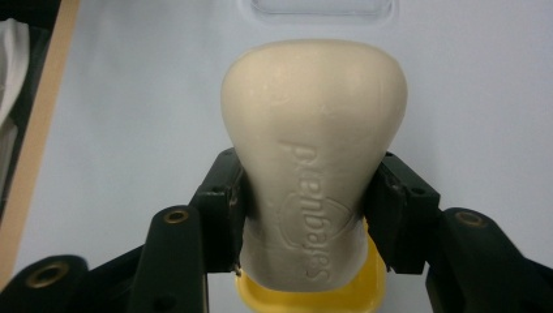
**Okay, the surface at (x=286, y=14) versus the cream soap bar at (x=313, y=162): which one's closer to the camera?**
Going with the cream soap bar at (x=313, y=162).

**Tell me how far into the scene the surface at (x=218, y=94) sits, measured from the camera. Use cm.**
That's 23.6 cm.

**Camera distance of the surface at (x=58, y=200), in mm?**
The depth is 212 mm.

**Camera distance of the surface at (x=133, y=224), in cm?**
21.1 cm or so.

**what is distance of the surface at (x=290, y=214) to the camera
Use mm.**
The camera is 73 mm from the surface at (x=290, y=214).

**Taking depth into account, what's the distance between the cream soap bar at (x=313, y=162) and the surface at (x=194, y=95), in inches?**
It comes to 7.6 in.

